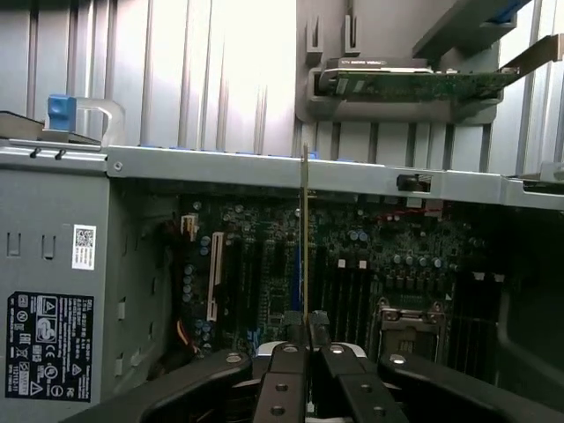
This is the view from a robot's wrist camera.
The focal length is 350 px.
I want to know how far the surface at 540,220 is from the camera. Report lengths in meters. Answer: Approximately 0.27 meters.
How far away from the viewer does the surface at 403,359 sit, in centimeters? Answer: Its depth is about 10 centimeters.
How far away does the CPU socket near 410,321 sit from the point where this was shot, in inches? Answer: Roughly 14 inches from the viewpoint.
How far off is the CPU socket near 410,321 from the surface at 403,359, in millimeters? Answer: Looks like 271 millimeters.
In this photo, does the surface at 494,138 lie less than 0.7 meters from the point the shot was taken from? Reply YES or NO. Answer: YES
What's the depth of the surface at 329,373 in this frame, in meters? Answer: The depth is 0.10 meters.
